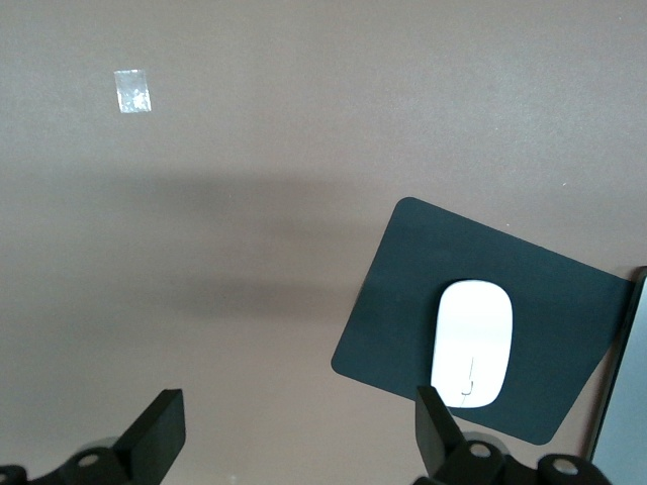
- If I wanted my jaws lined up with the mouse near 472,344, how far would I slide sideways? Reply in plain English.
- The off-center distance of the mouse near 472,344 from the gripper centerline is 113 millimetres to the right.
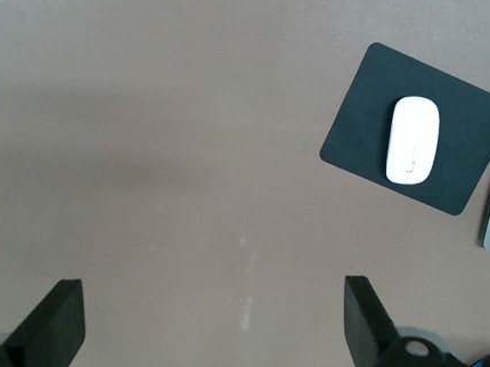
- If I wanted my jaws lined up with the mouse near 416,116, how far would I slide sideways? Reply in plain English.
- The off-center distance of the mouse near 416,116 from the gripper centerline is 220 millimetres to the right.
